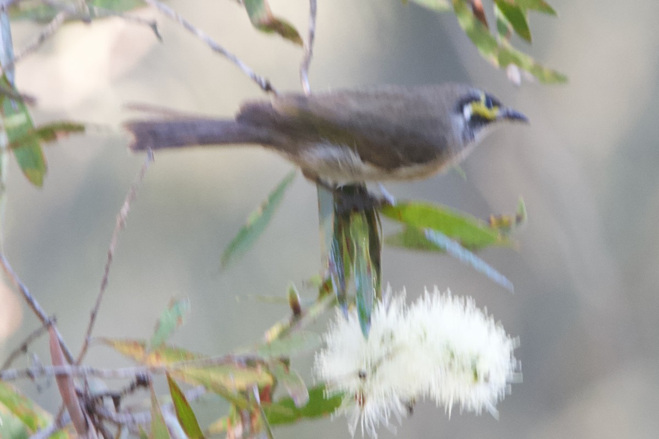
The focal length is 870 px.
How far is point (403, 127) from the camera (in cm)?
36.3
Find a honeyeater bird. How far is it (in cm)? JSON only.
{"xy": [349, 129], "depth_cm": 35.0}
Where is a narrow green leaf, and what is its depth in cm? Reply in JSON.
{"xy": [200, 372], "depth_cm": 30.2}
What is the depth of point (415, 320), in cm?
32.8
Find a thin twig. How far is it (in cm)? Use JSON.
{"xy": [111, 252], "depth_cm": 31.2}
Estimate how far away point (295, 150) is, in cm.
34.9
